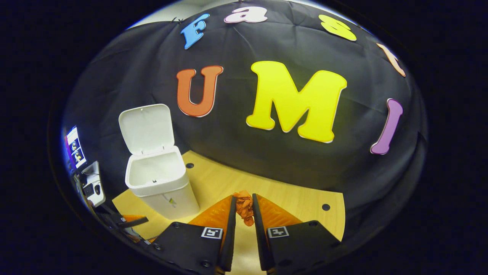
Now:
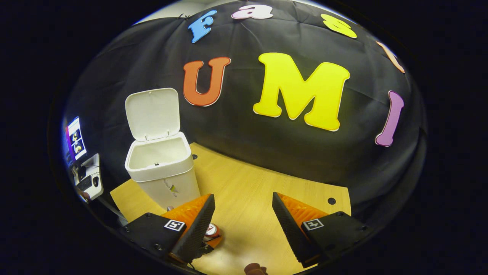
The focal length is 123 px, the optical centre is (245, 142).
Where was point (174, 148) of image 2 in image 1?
[170, 162]
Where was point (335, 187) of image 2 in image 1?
[330, 193]
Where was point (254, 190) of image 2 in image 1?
hidden
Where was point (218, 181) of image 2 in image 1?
[214, 190]
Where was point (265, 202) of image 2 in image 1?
hidden
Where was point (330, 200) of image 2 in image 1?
[324, 206]
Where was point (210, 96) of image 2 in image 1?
[204, 106]
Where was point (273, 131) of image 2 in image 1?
[267, 143]
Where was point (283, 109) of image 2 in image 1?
[277, 122]
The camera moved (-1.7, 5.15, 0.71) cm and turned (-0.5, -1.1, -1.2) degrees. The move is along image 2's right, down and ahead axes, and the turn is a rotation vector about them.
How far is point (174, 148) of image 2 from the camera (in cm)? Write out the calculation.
Match in image 1: (170, 162)
Lens distortion: too large to triangulate
Estimated depth ≈ 44.2 cm
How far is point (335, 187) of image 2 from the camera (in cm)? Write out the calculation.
Match in image 1: (330, 193)
Lens distortion: too large to triangulate
Estimated depth ≈ 53.4 cm
